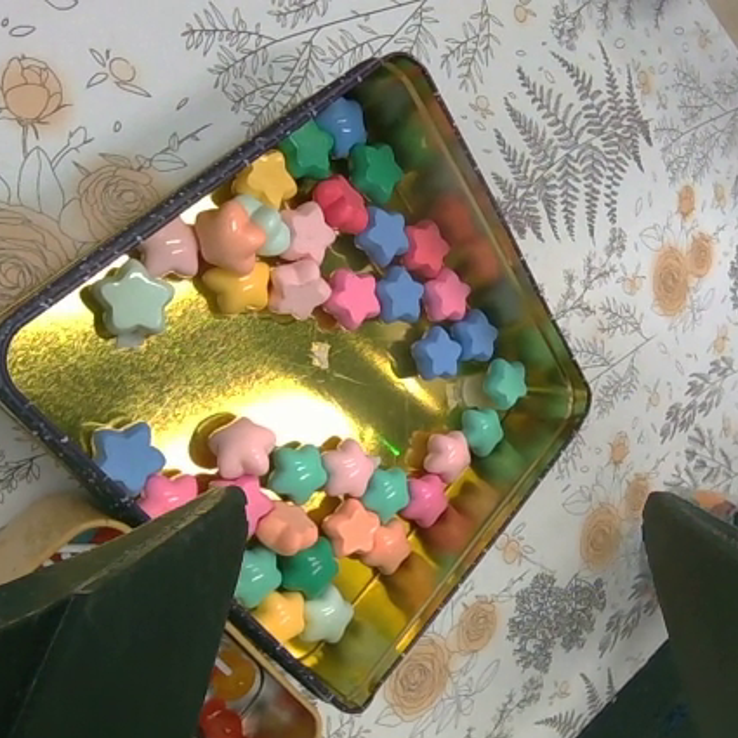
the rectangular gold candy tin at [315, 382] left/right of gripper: left
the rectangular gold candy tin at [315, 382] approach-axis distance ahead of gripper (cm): 10.5
